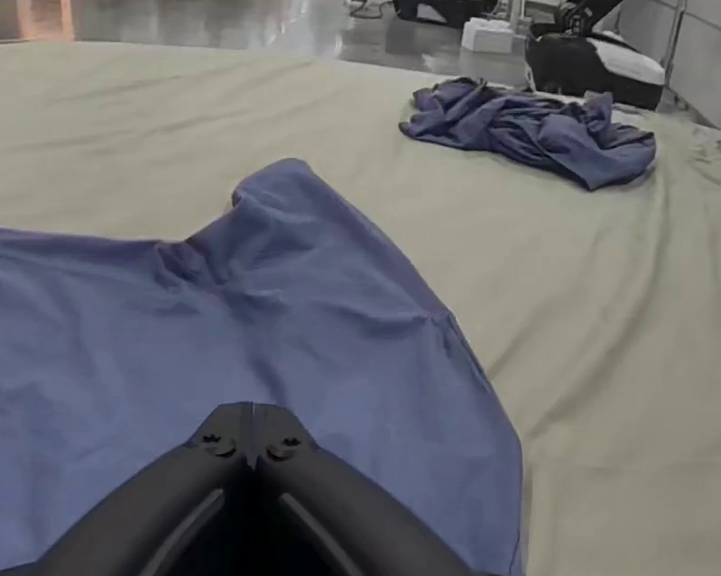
Operator: In this image, which is closer: pixel (572, 261) or pixel (602, 4)?
Robot: Pixel (572, 261).
Operator: depth from camera for pixel (106, 460)
Robot: 24.3 centimetres.
Operator: camera to pixel (579, 290) distance pls
Robot: 42.5 centimetres.
Operator: Report the depth value at pixel (621, 544).
Robot: 25.1 centimetres.
Operator: From the camera's viewpoint, is pixel (553, 70) closer in than pixel (265, 384)? Return a boolean.
Robot: False
